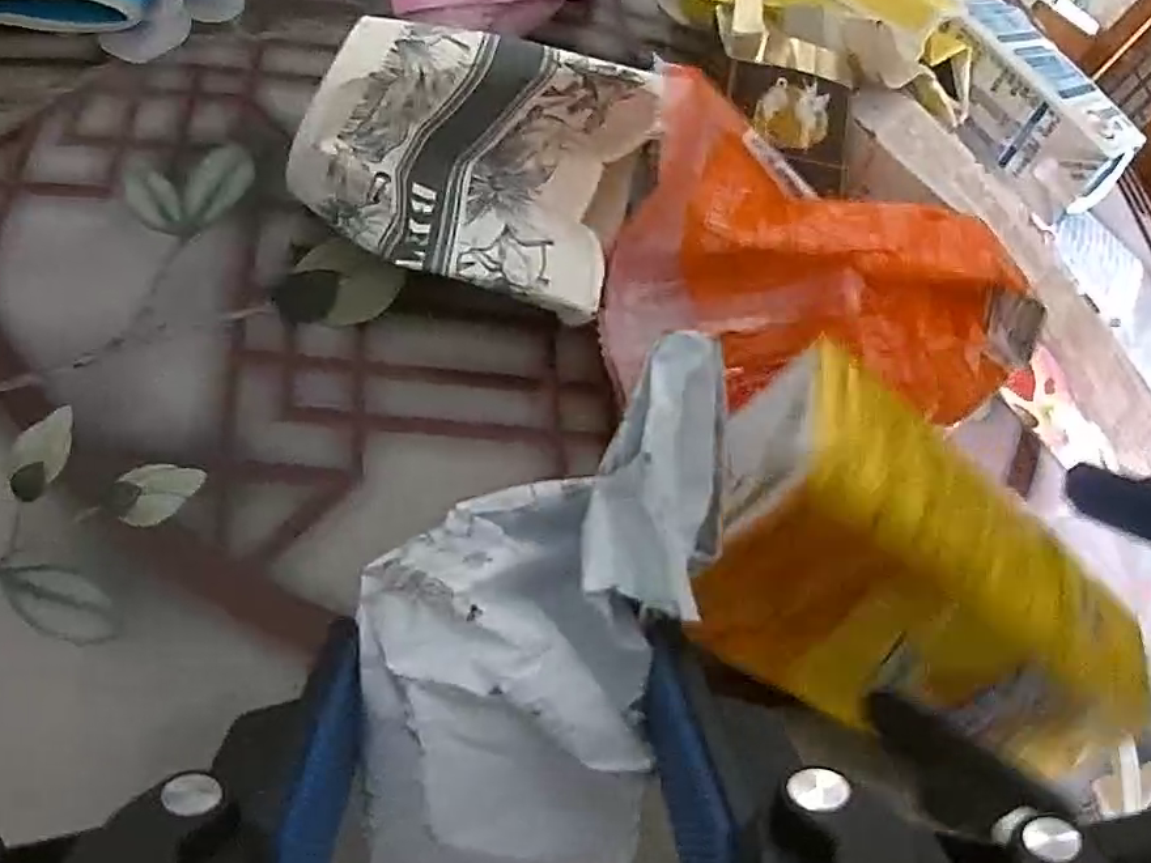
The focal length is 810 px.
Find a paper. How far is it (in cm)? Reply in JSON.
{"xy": [502, 646], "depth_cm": 10.3}
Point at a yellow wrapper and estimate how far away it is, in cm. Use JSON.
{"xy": [874, 564], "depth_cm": 13.2}
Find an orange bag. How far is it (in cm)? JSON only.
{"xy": [727, 251], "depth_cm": 17.6}
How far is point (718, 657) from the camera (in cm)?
16.2
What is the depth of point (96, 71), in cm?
19.8
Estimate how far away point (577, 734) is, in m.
0.10
